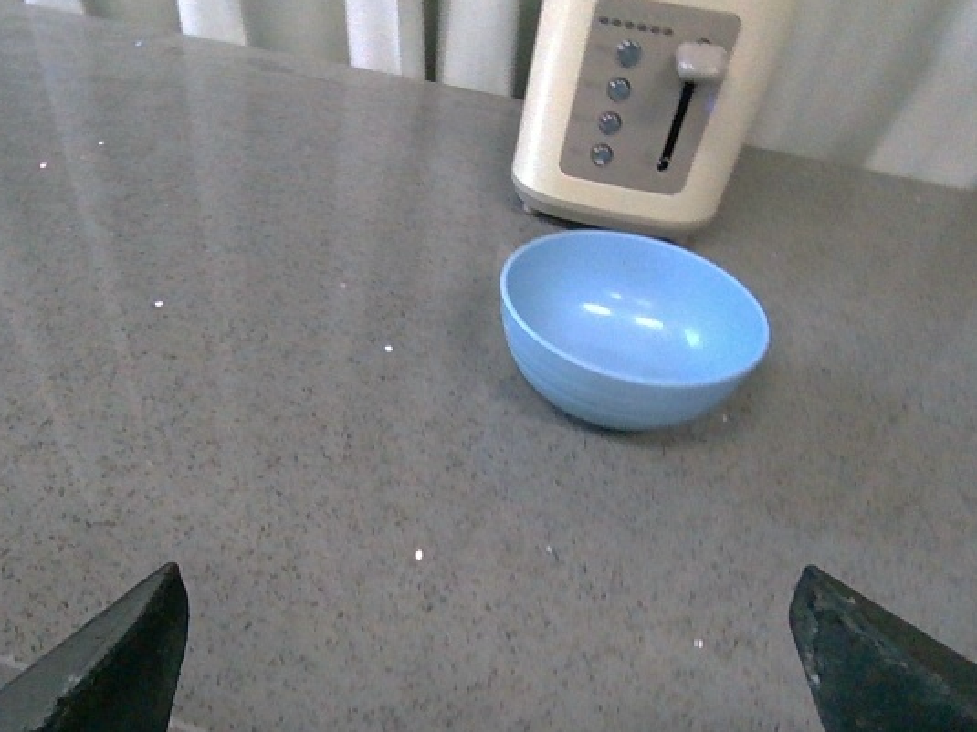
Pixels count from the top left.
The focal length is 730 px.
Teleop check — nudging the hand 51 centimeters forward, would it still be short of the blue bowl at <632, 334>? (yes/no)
no
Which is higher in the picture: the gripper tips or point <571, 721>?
the gripper tips
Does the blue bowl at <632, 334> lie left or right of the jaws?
right
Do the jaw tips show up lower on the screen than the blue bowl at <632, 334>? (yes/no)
yes
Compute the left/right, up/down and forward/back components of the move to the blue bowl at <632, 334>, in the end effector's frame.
right by 11.5 centimeters; down by 8.7 centimeters; forward by 31.1 centimeters
